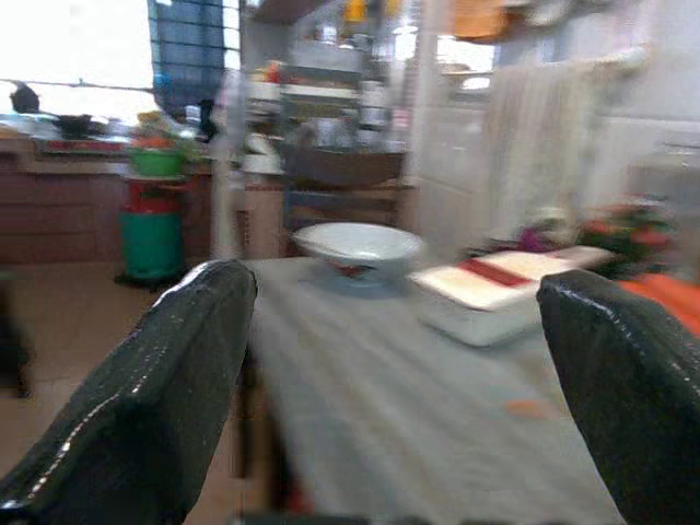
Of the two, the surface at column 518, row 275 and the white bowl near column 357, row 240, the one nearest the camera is the surface at column 518, row 275.
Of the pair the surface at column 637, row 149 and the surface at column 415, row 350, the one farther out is the surface at column 637, row 149.
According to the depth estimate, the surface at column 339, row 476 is 28.1 centimeters from the camera.
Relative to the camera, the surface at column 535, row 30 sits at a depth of 99.1 centimeters.
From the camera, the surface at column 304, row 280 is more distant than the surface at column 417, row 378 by 20.6 centimeters.
